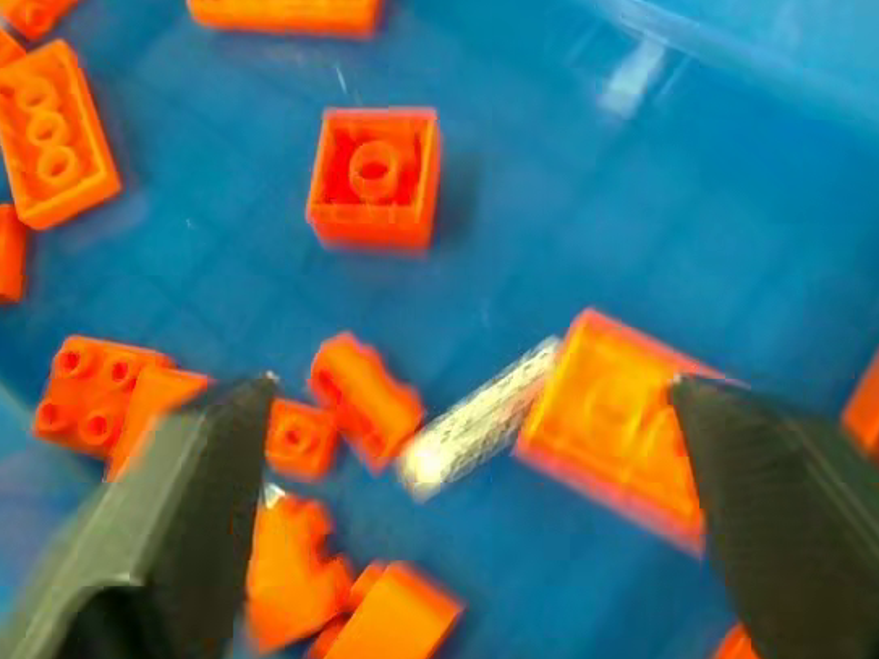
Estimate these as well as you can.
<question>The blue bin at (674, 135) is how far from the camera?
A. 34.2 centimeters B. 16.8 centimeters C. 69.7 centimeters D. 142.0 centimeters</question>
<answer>B</answer>
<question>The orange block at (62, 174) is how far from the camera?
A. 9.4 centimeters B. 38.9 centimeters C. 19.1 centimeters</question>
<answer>C</answer>
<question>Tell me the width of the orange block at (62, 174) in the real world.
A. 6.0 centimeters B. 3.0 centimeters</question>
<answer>B</answer>
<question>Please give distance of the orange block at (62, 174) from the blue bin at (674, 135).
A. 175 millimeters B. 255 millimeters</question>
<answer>A</answer>
